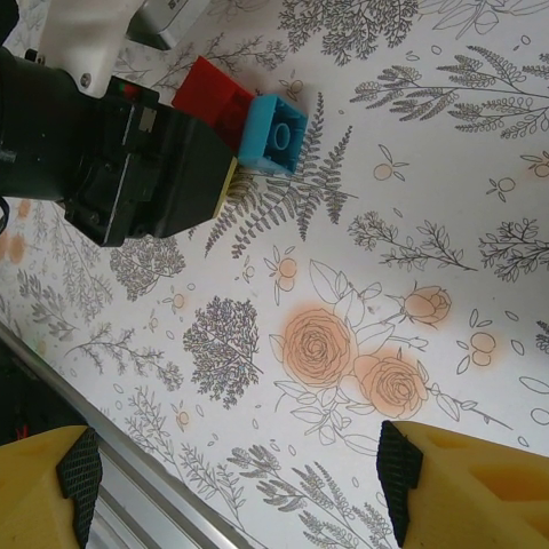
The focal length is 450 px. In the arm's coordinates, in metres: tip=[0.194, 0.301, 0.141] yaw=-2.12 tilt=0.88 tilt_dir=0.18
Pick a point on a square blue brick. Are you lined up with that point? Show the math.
Square blue brick: at (273, 130)
Where the gripper would land, going straight down: (421, 393)
Gap right in the image: about -0.051 m
Gap up in the image: about 0.127 m
Image right, in the arm's axes = (cos(yaw), sin(yaw)) = (cos(-2.12), sin(-2.12)) = (-0.522, -0.853)
Image up, in the arm's axes = (-sin(yaw), cos(yaw)) = (0.853, -0.522)
Move = gap right * image right + gap up * image up = -0.051 * (-0.522, -0.853) + 0.127 * (0.853, -0.522) = (0.135, -0.023) m
New position = tip + move = (0.194, 0.301) + (0.135, -0.023) = (0.329, 0.278) m
Distance to move = sqrt(0.135^2 + (-0.023)^2) = 0.137 m
Lined up (within 0.02 m)? 0.137 >= 0.02, so no
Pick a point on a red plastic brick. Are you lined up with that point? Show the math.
Red plastic brick: at (208, 96)
Where the gripper would land, going straight down: (421, 393)
Gap right in the image: about -0.085 m
Gap up in the image: about 0.157 m
Image right, in the arm's axes = (cos(yaw), sin(yaw)) = (cos(-2.12), sin(-2.12)) = (-0.522, -0.853)
Image up, in the arm's axes = (-sin(yaw), cos(yaw)) = (0.853, -0.522)
Move = gap right * image right + gap up * image up = -0.085 * (-0.522, -0.853) + 0.157 * (0.853, -0.522) = (0.178, -0.009) m
New position = tip + move = (0.194, 0.301) + (0.178, -0.009) = (0.372, 0.292) m
Distance to move = sqrt(0.178^2 + (-0.009)^2) = 0.178 m
Lined up (within 0.02 m)? 0.178 >= 0.02, so no
